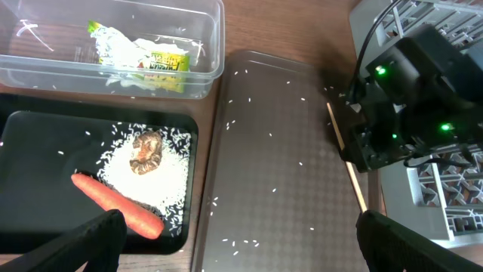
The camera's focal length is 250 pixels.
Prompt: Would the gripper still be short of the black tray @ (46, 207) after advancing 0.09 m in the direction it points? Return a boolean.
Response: true

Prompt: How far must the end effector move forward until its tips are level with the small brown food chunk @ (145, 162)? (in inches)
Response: approx. 8.4 in

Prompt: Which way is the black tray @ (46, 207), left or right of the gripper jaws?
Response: left

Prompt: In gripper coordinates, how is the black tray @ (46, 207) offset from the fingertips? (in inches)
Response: 10.1 in to the left / 5.9 in down / 6.7 in forward

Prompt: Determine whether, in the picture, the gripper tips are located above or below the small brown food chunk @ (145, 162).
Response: below

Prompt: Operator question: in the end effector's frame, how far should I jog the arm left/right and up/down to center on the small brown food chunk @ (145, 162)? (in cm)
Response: 13.4 cm to the left / 10.6 cm down

